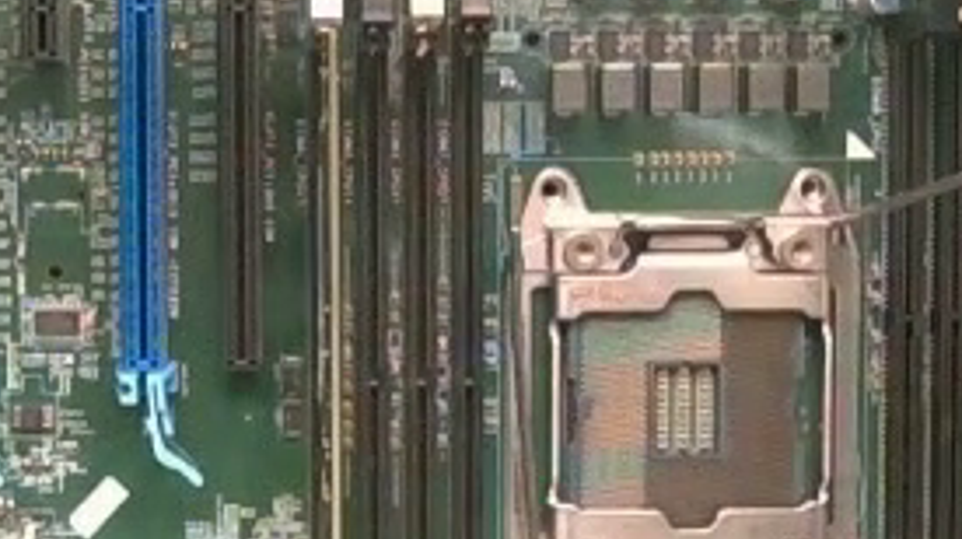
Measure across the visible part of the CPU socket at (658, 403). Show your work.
Real size ≈ 7.7 cm
Endpoints: (505, 406), (854, 401)
Size in the image = √((854 - 505)² + (406 - 401)²) = 349 px
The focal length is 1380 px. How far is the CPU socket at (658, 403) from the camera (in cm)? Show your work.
Distance = focal length × real size / size in the image = 1380 × 7.7 / 349 = 30.4 cm
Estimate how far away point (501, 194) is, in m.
0.296
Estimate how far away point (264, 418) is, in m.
0.297
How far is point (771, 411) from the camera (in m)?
0.295
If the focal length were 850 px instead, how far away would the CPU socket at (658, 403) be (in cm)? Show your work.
Distance = focal length × real size / size in the image = 850 × 7.7 / 349 = 18.8 cm
